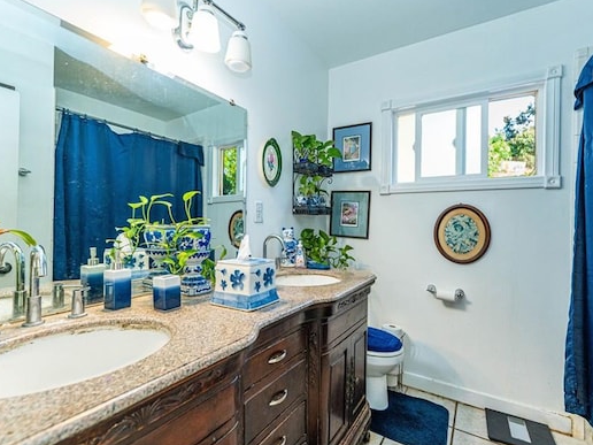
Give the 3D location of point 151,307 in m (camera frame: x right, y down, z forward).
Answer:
(-0.47, 0.27, 0.99)

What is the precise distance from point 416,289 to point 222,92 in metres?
1.72

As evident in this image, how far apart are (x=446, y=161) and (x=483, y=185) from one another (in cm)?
29

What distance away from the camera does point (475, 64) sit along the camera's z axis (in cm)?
204

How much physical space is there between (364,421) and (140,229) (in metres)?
1.40

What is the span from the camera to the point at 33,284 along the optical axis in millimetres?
811

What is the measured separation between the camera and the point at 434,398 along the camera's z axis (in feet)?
6.76

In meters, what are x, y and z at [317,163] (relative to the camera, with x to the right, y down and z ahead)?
(0.14, -0.39, 2.12)

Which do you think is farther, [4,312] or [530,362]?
[530,362]

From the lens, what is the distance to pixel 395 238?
7.34 ft

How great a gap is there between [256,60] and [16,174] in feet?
4.36

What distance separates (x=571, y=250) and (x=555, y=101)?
0.82m

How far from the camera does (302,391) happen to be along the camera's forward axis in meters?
1.16

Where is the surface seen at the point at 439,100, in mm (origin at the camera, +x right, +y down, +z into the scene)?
(933, -800, 2126)

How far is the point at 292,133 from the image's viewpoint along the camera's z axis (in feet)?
6.76

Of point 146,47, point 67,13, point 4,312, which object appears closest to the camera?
point 4,312

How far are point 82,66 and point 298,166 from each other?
4.17ft

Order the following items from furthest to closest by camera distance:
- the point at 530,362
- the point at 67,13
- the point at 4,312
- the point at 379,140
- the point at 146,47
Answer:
the point at 379,140 → the point at 530,362 → the point at 146,47 → the point at 67,13 → the point at 4,312

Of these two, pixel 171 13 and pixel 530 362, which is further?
pixel 530 362

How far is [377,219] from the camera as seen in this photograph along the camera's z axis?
2298 mm

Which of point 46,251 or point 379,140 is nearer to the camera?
point 46,251

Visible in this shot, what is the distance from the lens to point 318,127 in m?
2.40

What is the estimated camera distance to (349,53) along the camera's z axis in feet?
7.55
